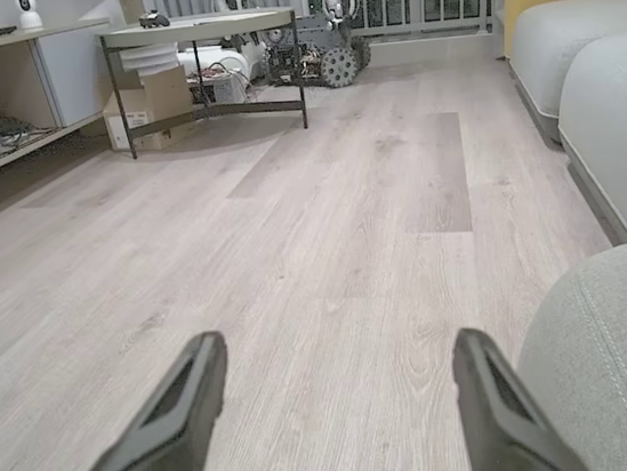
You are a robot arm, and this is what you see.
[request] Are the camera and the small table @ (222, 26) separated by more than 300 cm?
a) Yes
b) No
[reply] b
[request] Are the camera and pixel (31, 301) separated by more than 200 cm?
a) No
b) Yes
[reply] a
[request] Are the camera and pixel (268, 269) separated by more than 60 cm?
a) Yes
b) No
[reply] a
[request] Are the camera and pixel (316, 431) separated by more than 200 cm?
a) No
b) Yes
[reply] a
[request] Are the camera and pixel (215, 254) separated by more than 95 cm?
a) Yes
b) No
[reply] a
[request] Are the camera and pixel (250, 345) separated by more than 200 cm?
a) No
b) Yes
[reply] a
